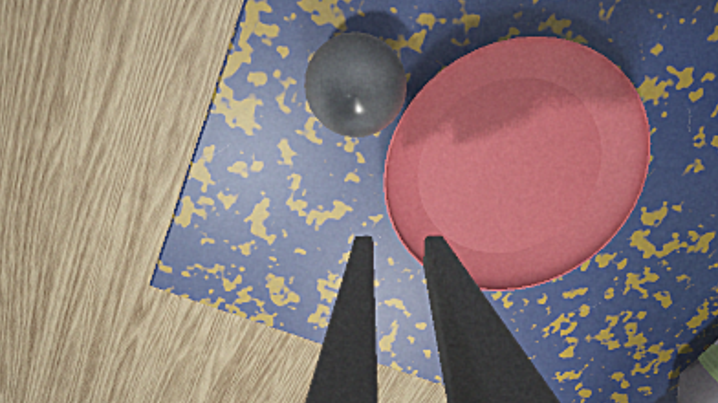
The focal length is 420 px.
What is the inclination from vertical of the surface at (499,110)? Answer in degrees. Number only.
90
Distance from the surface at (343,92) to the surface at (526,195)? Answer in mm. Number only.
118
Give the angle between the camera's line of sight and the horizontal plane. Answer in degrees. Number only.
67
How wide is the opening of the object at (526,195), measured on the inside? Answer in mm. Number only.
129
